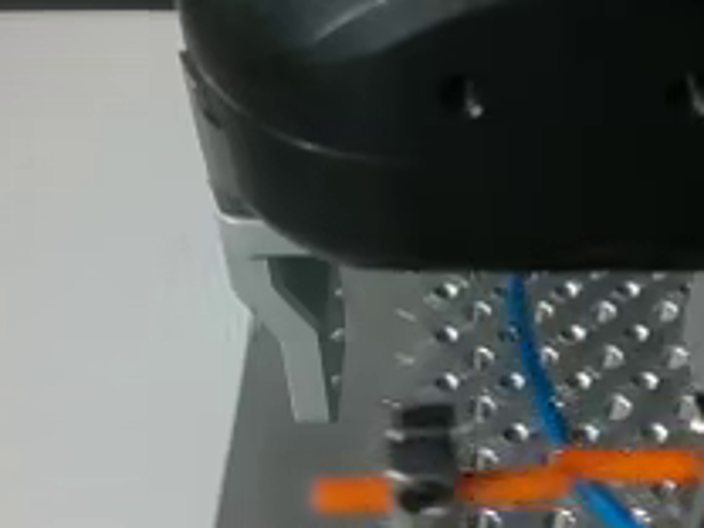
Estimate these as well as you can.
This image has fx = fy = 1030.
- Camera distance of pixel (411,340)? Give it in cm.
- 32.0 centimetres.
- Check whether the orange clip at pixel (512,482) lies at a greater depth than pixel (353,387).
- No.
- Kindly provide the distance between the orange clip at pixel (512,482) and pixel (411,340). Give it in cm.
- Approximately 23.4 centimetres.
